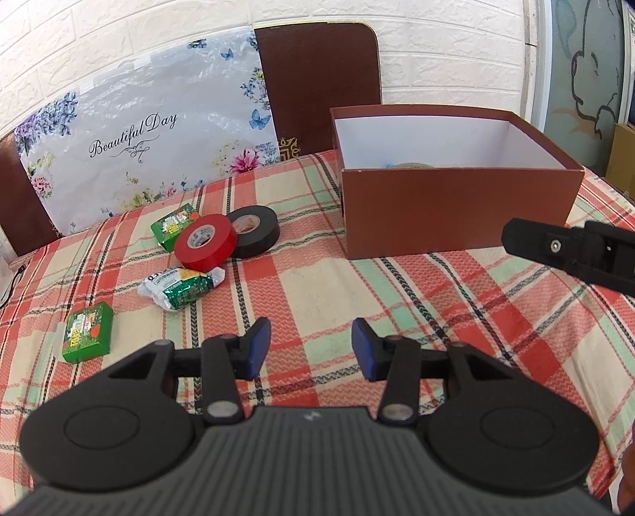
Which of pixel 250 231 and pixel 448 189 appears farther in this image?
pixel 250 231

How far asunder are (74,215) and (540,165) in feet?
2.487

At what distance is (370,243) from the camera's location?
281mm

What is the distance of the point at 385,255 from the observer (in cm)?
29.3

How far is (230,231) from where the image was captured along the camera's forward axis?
0.300 meters

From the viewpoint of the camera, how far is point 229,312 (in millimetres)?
261

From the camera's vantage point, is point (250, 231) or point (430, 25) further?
point (430, 25)

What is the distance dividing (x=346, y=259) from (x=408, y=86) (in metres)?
0.418

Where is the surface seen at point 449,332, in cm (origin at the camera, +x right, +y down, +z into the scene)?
(11.3, 6.1, 21.5)

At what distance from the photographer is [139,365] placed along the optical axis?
78 millimetres

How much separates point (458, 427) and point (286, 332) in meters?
0.197

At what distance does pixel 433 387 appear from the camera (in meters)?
0.183

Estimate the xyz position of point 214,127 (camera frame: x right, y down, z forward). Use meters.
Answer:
(-0.153, -0.207, 0.431)

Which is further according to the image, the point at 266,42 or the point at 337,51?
the point at 337,51

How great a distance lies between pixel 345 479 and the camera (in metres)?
0.041

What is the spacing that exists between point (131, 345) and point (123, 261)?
0.145 m

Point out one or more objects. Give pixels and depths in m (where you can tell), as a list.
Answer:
- flowered plastic sheet [151,131]: 0.398 m
- brown box [460,206]: 0.244 m
- silver-green snack packet [181,287]: 0.254 m
- red tape roll [206,241]: 0.296 m
- black tape roll [254,231]: 0.323 m
- clear tape roll [411,165]

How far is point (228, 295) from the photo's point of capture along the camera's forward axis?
27.6 centimetres
